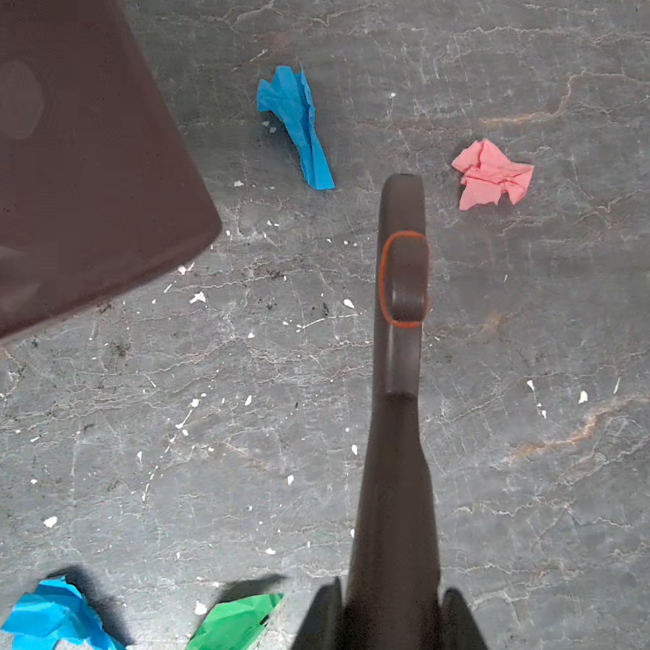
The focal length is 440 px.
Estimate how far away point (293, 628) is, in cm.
30.7
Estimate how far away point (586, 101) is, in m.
0.412
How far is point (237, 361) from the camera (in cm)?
32.7
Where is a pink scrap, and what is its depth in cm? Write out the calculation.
Pixel: (493, 177)
Edge pixels: (462, 175), (533, 167)
Apparent size = √((533 - 462)² + (175 - 167)²) = 71 px
True size ≈ 6.4 cm
Distance from the camera = focal length × true size / apparent size = 440 × 6.4 / 71 = 39.7 cm
